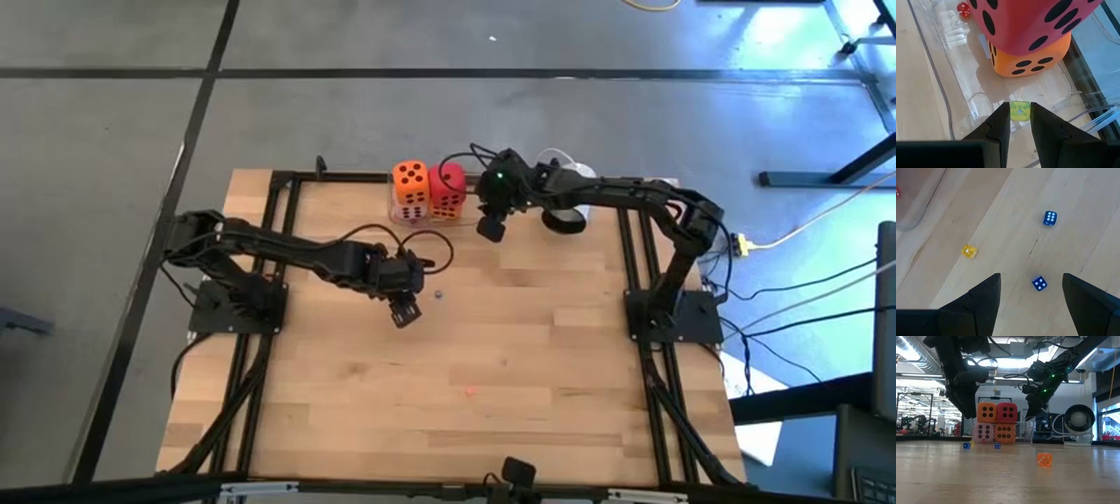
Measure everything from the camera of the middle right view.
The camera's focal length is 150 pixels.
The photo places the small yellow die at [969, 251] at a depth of 187 millimetres.
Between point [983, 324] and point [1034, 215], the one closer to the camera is point [983, 324].
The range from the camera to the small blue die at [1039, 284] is 174 millimetres.
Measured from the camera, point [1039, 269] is 190 millimetres away.
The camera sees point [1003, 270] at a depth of 193 millimetres.
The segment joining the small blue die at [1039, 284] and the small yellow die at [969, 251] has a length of 92 millimetres.
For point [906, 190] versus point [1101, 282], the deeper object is point [906, 190].
